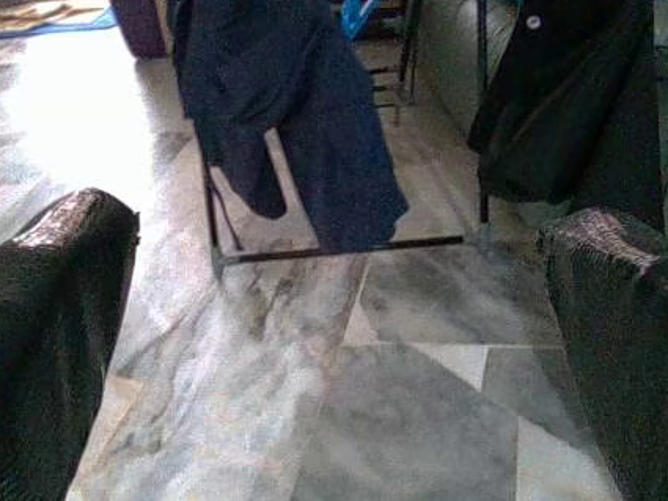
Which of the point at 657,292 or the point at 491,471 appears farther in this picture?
the point at 491,471

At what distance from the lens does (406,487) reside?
2.953 feet

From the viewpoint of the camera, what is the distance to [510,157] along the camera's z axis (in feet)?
2.327

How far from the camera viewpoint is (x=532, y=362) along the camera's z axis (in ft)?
3.484

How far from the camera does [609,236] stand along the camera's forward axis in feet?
0.302

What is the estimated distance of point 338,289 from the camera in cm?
120.8

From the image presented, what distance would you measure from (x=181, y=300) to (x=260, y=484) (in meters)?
0.417

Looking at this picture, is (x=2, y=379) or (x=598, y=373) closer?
(x=2, y=379)

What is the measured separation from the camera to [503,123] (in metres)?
0.712

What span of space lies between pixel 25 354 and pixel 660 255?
0.075 m

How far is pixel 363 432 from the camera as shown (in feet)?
3.167

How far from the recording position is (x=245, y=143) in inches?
28.99

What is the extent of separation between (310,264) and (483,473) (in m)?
0.514

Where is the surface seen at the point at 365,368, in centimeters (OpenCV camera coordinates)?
(4.9, 19.1, 106.0)

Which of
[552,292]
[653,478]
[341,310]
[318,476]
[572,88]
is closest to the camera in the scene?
[653,478]

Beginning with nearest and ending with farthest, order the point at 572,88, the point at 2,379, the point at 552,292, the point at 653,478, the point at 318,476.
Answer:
the point at 2,379 < the point at 653,478 < the point at 552,292 < the point at 572,88 < the point at 318,476

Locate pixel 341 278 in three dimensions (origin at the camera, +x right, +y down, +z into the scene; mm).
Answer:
(13, 53, 1232)

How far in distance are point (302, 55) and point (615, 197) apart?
365mm

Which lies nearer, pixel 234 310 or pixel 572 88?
pixel 572 88

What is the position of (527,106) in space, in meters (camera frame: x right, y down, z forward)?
(0.206, -0.155, 0.692)

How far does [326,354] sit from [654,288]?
1022 millimetres

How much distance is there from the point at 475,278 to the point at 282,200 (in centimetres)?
51.2

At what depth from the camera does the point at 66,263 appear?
7.4 cm
